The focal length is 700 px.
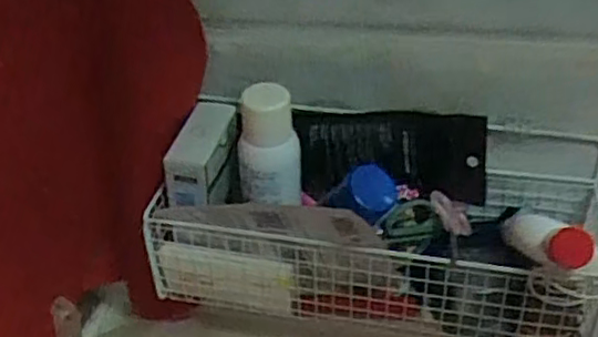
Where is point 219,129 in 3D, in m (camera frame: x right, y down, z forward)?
(-0.059, -0.029, 0.527)

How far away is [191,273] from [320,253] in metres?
0.10

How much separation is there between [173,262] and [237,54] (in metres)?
0.16

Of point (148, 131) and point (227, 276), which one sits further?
point (148, 131)

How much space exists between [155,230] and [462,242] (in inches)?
8.61

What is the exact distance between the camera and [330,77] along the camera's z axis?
0.54 m

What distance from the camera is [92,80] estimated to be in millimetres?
560

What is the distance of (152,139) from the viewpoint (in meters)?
0.60

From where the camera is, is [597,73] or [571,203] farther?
[571,203]

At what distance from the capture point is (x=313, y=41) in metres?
0.50

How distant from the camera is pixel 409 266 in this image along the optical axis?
1.506ft

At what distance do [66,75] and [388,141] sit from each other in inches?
10.28

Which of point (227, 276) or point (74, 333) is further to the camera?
point (74, 333)

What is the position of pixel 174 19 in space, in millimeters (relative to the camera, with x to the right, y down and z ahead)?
(-83, -99, 473)

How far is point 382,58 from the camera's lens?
0.50 meters

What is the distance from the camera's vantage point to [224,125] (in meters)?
0.53

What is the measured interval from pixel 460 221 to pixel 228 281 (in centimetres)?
17.5

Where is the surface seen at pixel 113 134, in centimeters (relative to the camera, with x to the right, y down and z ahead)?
(-15.8, -2.9, 60.4)

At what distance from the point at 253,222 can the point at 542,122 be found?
216 mm

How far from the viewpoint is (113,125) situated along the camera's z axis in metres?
0.60

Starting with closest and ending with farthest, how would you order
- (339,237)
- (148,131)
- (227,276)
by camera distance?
1. (339,237)
2. (227,276)
3. (148,131)

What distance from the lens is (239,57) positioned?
0.54 m

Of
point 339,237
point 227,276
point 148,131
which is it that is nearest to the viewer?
point 339,237
